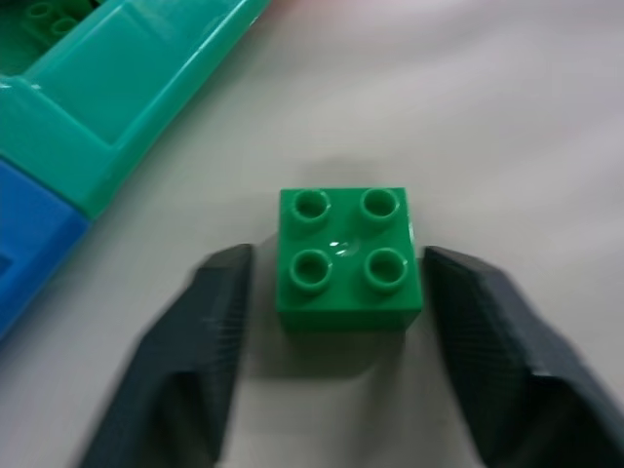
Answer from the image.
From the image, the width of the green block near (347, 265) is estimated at 3.1 cm.
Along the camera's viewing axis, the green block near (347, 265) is 8.9 cm out.
